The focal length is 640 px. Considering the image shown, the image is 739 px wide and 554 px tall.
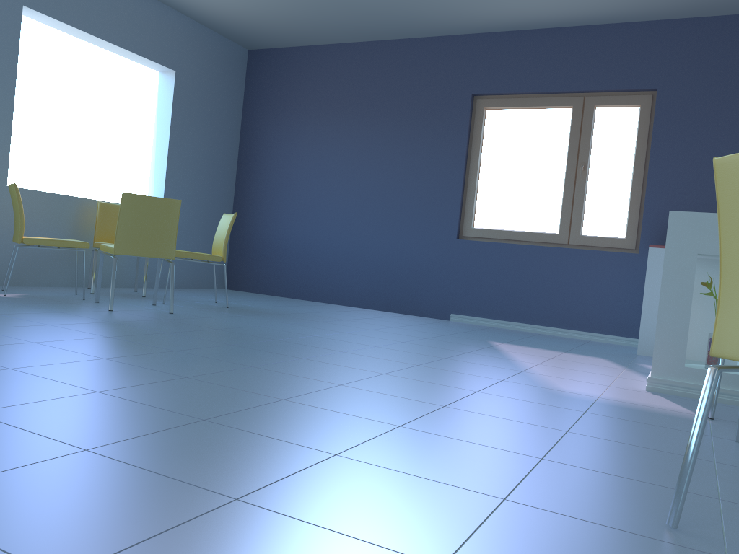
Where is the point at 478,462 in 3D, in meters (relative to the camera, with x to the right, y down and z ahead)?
(0.26, 0.44, 1.50)

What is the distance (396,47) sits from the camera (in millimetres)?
5876

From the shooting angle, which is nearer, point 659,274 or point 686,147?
point 659,274

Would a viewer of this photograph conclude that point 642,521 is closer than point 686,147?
Yes

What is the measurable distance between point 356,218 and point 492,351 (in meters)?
2.67

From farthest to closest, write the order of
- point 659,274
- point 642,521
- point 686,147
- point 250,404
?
point 686,147
point 659,274
point 250,404
point 642,521

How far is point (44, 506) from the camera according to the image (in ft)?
3.36

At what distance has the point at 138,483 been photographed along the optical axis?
1.16 metres

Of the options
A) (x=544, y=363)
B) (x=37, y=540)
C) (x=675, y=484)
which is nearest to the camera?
(x=37, y=540)

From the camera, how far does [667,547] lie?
1.11 metres

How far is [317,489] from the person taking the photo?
1222 mm

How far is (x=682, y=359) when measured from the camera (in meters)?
2.78

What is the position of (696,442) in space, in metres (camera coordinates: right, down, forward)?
(0.61, 0.31, 1.19)

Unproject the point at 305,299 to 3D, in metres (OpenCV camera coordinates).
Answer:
(-0.62, 0.22, 6.25)

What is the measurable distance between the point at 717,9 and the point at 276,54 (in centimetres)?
394

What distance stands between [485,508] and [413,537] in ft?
0.72

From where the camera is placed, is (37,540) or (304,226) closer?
(37,540)

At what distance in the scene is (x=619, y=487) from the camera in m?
1.42

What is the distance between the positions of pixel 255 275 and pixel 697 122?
4.17 m

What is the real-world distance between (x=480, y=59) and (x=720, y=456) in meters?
4.41

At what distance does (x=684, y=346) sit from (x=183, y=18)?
5057mm

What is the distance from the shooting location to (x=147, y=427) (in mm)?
1510

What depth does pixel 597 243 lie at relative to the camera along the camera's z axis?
5080 millimetres
